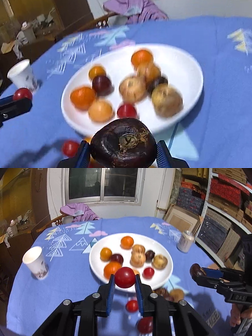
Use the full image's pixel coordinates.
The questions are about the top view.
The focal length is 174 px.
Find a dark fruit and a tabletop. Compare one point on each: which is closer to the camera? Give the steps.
Dark fruit: at (124, 150), depth ≈ 11.2 cm
Tabletop: at (249, 134), depth ≈ 19.7 cm
Compare the depths: 11.2 < 19.7
Closer to the camera: dark fruit
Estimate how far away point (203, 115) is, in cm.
24.8
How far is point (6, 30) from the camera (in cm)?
148.9
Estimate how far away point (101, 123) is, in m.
0.271
